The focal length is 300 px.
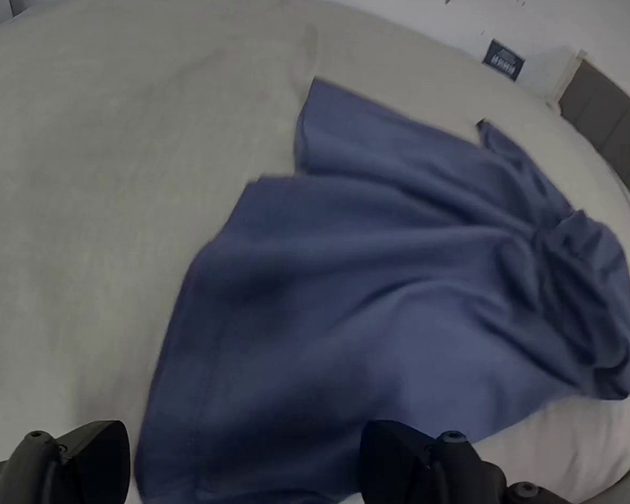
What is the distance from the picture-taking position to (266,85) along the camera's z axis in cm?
25.8

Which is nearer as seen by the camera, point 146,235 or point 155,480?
point 155,480

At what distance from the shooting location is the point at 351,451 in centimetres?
13.1

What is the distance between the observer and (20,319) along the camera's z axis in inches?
3.73

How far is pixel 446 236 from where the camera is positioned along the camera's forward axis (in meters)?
0.20

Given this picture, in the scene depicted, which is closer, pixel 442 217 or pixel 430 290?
pixel 430 290

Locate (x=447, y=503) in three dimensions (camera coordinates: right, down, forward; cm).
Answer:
(4.0, 6.2, 5.7)

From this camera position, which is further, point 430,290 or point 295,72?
point 295,72

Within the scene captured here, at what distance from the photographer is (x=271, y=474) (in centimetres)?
11.6

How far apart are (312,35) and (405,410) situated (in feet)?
1.59

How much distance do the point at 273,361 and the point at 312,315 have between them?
1.24 inches

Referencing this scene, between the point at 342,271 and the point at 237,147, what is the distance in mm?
109

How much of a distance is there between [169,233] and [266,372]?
0.286ft

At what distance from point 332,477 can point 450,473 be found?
0.257 ft

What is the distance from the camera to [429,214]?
0.689 ft

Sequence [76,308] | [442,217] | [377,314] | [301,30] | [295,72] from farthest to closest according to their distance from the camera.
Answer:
[301,30] → [295,72] → [442,217] → [377,314] → [76,308]

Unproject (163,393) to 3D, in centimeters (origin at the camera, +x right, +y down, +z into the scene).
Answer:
(-6.0, 5.7, 10.2)

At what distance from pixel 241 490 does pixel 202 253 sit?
113 mm

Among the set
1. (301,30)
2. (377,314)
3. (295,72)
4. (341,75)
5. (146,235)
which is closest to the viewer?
(146,235)

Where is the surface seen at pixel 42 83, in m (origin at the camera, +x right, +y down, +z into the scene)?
(-0.269, -0.196, 0.200)

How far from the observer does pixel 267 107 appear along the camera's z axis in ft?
0.77

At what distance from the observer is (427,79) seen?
417 mm

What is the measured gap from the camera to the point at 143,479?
0.08 m
